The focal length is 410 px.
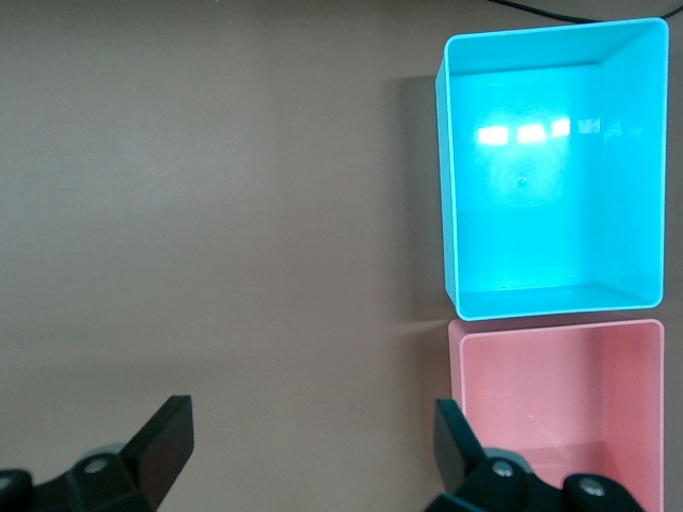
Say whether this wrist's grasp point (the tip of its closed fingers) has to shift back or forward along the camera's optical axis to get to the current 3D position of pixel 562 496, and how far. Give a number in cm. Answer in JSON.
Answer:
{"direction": "back", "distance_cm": 6.5}

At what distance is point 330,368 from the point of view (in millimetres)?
598

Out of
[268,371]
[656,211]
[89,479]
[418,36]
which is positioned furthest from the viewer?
[268,371]

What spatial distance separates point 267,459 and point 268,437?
1.35 inches

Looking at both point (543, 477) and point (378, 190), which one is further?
point (543, 477)

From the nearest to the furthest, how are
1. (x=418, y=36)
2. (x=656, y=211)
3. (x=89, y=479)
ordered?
1. (x=89, y=479)
2. (x=656, y=211)
3. (x=418, y=36)

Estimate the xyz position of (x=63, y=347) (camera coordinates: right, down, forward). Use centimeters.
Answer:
(-41.3, 13.2, 60.2)

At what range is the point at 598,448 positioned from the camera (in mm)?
604

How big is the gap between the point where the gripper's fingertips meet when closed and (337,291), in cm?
42.1

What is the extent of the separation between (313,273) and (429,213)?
18.2 cm

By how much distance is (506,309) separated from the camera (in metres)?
0.497

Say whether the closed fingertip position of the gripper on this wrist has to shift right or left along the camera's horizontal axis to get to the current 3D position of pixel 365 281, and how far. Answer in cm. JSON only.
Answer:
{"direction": "right", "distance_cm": 4.1}

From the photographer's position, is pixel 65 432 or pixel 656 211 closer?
pixel 656 211

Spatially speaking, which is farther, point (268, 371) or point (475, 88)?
point (268, 371)

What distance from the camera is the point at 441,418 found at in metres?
0.135

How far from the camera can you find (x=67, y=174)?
57.3cm

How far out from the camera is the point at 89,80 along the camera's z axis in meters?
0.557

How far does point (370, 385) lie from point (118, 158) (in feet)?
1.571

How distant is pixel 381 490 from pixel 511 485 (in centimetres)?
59.9

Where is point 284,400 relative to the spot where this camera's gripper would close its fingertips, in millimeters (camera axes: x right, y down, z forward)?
(-77, 150, 441)

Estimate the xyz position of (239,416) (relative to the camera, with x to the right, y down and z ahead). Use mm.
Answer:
(-155, 235, 609)

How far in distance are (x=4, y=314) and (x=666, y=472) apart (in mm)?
999

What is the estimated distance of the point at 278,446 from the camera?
0.613 metres

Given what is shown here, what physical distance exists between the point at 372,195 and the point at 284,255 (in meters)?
0.149

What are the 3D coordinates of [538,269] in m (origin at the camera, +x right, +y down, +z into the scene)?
(0.273, 0.016, 0.578)

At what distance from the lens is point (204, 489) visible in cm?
62.3

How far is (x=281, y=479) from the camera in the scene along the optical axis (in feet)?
2.032
